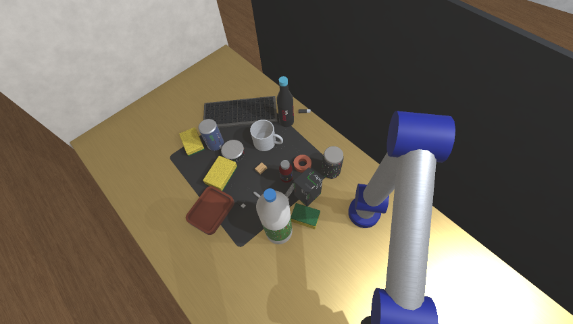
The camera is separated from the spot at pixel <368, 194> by 80.2 centimetres.
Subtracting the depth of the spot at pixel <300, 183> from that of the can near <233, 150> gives 16.9 centimetres.
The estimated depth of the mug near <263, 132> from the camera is 118.9 centimetres.
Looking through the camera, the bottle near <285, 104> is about 108.0 centimetres away.
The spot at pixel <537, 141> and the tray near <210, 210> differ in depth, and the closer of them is the spot at pixel <537, 141>.
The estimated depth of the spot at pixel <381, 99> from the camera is 117.7 centimetres.
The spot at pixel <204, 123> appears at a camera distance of 107.7 centimetres.
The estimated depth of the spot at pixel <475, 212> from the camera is 118.2 centimetres.
